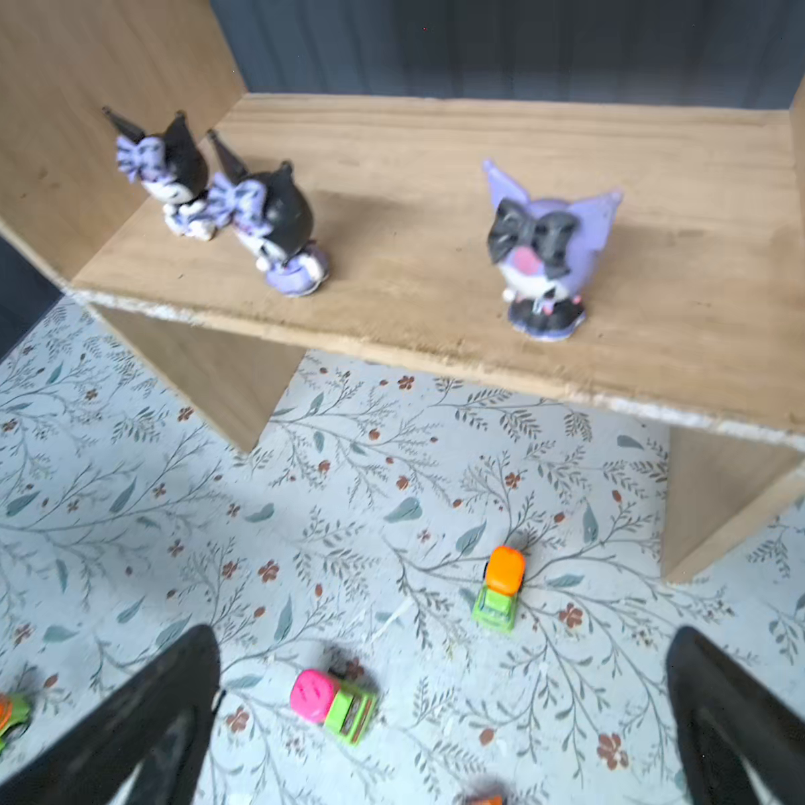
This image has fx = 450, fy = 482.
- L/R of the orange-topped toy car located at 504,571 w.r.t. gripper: right
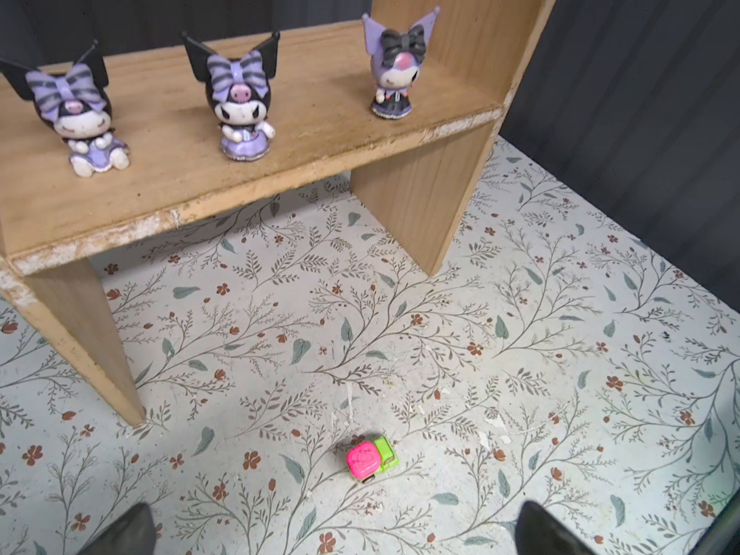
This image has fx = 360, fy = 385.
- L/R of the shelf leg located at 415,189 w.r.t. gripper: right
